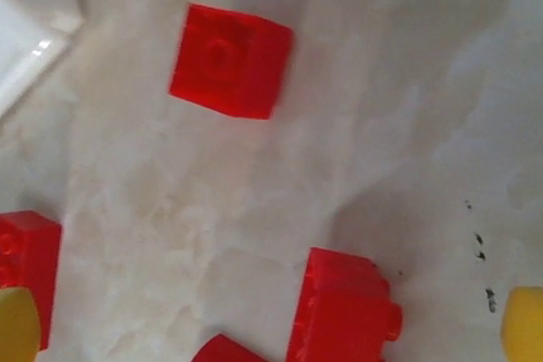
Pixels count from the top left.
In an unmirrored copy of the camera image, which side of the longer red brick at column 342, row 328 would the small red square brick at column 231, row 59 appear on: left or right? left
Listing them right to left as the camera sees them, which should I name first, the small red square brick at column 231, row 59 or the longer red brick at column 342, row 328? the longer red brick
